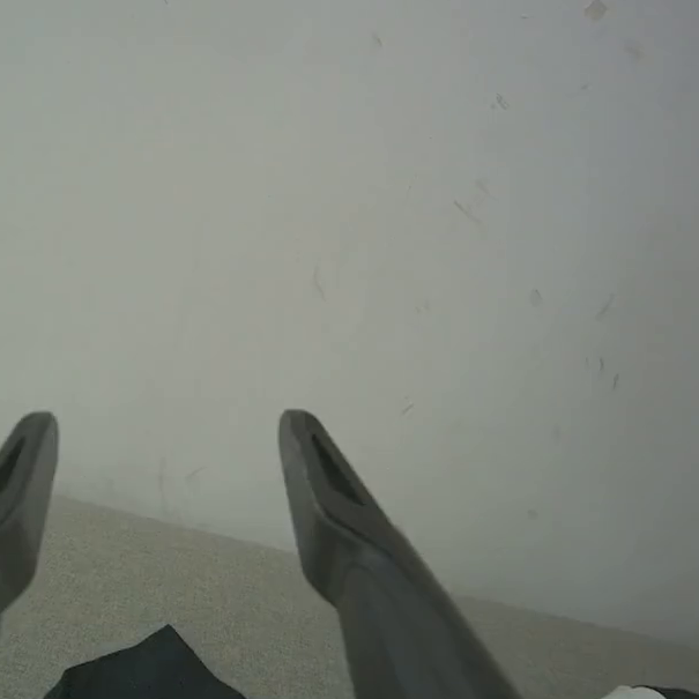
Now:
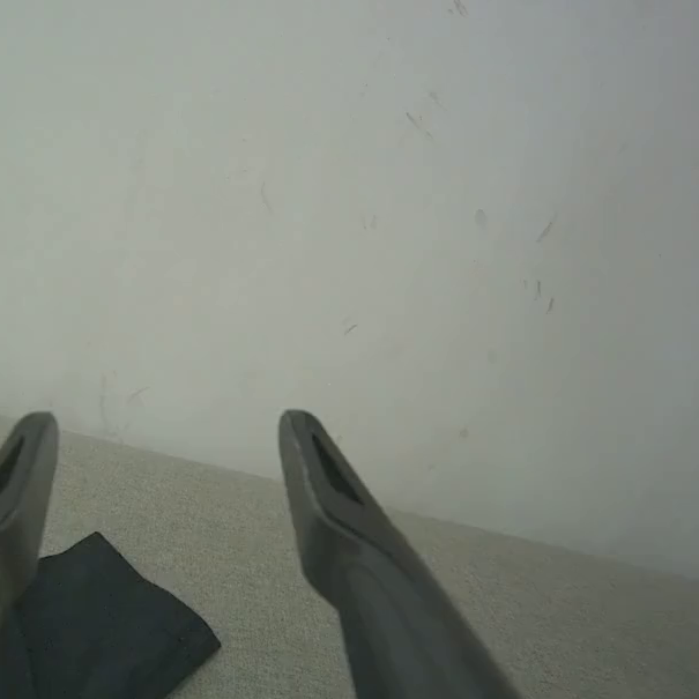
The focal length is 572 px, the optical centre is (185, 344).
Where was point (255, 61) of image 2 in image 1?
[304, 158]
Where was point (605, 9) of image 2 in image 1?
[648, 93]
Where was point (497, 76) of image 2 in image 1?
[543, 161]
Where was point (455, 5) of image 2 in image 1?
[496, 97]
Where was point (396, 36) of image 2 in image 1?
[440, 129]
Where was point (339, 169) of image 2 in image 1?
[389, 254]
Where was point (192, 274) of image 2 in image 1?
[248, 357]
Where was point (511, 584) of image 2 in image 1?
[593, 682]
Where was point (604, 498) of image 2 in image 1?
[691, 581]
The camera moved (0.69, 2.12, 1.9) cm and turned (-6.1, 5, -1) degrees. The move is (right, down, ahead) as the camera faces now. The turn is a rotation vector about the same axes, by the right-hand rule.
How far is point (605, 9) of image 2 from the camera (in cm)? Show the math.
Match in image 1: (648, 93)
Lens distortion: too large to triangulate
Depth by eye ≈ 45.4 cm
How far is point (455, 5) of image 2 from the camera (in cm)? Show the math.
Match in image 1: (496, 97)
Lens distortion: too large to triangulate
Depth by eye ≈ 46.6 cm
